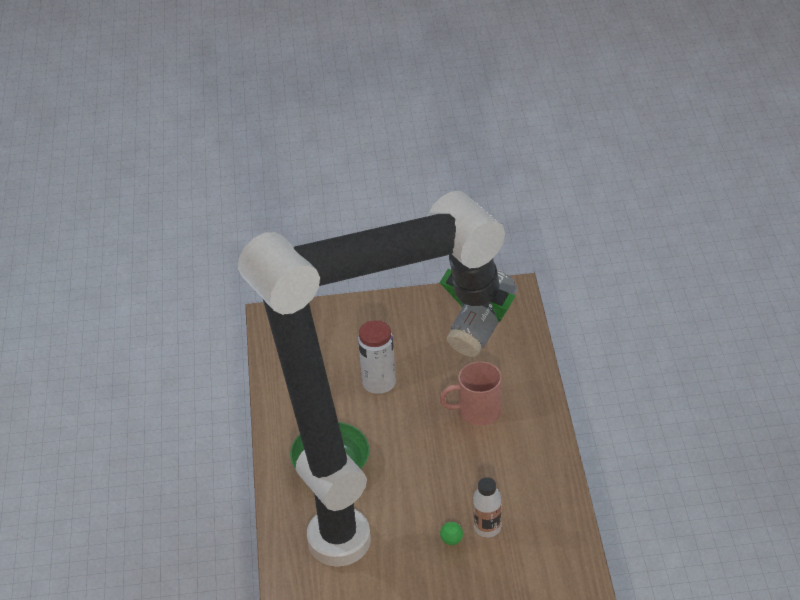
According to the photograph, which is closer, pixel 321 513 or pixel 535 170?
pixel 321 513

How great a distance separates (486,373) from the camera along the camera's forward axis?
2.860 m

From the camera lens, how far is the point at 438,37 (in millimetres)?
4972

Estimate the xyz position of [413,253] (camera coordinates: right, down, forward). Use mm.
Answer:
(20, -68, 2259)

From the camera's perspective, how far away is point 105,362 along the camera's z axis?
13.116 feet

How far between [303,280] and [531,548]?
74.7cm

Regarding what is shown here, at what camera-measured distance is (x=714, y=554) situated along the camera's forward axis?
3.474 meters

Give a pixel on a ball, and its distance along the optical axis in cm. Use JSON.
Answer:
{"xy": [451, 533], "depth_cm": 263.3}

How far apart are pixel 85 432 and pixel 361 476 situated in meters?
1.487

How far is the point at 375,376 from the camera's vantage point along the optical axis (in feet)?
9.447

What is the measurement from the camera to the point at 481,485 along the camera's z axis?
260.3 cm

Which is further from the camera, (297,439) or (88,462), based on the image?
(88,462)

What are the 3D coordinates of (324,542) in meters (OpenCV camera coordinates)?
(-0.128, 0.411, 2.633)

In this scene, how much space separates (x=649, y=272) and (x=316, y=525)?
5.740 feet

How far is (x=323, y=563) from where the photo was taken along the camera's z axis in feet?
8.660

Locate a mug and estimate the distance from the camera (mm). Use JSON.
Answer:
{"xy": [477, 393], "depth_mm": 2791}

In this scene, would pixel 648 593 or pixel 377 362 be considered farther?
pixel 648 593

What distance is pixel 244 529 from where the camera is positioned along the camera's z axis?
3.588 m

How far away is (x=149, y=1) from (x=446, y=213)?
3.164m
